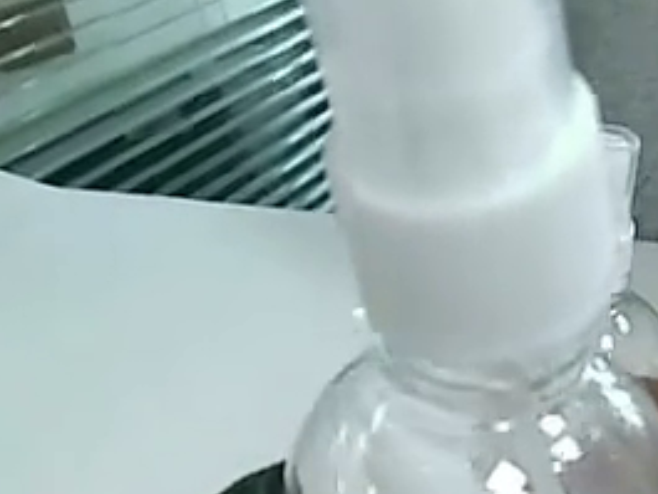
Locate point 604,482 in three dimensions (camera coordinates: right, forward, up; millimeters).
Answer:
(27, 107, -23)

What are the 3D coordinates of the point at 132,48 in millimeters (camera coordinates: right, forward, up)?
(-171, 1050, 175)

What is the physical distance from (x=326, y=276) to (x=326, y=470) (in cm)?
48.8

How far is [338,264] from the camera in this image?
0.61 meters

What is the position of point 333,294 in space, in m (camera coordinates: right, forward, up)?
(0.003, 0.586, -0.024)

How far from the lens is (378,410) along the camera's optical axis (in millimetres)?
110

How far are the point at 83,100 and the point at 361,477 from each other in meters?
0.92

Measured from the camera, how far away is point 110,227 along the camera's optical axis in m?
0.71

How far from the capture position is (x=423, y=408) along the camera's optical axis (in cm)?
10.6

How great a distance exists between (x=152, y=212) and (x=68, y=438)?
0.730ft

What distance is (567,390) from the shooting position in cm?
10.4

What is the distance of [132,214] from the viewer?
2.352 feet

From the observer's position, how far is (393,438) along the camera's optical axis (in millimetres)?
109

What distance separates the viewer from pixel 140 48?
1.05 meters

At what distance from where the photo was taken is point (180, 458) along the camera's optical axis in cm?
48.8
